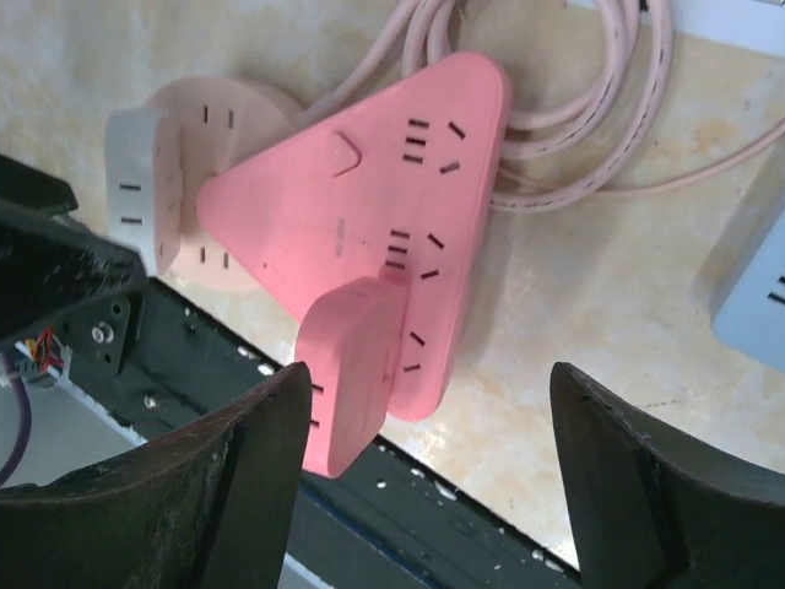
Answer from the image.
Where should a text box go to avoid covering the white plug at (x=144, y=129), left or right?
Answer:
right
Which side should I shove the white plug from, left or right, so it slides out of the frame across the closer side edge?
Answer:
right
